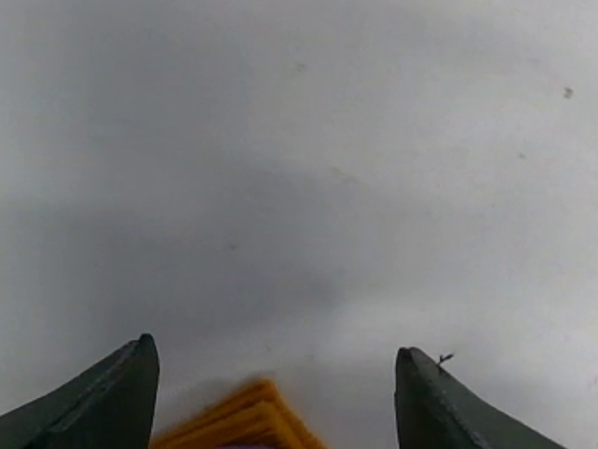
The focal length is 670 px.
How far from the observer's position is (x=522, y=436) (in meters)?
0.09

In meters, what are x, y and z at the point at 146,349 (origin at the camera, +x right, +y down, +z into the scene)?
(-0.032, 0.026, 0.139)

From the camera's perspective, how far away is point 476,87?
19.0cm

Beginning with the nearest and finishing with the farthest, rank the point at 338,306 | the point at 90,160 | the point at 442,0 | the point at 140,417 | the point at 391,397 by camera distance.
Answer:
1. the point at 140,417
2. the point at 90,160
3. the point at 442,0
4. the point at 338,306
5. the point at 391,397

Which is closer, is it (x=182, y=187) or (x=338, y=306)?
(x=182, y=187)

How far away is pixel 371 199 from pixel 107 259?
0.07 m

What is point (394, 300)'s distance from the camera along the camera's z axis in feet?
0.67

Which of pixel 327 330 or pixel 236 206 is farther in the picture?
pixel 327 330

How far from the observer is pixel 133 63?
152 mm

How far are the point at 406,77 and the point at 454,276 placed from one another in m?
0.07

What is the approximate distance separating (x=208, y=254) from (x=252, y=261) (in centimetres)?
1.3

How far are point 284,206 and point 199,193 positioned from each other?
2.4cm

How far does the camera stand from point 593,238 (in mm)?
230

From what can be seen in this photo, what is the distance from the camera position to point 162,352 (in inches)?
7.06

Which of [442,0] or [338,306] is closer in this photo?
[442,0]

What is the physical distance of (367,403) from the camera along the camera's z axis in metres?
0.22

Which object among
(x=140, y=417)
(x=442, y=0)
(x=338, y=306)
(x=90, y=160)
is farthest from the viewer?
(x=338, y=306)

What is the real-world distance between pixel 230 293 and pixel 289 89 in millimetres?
56

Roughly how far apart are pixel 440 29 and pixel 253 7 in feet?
0.17

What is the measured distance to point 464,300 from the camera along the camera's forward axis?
217mm

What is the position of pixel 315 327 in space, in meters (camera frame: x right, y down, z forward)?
(0.005, 0.031, 0.197)

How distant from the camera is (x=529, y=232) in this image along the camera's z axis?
8.55 inches

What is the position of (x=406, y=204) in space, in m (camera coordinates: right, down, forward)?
(0.031, -0.005, 0.195)
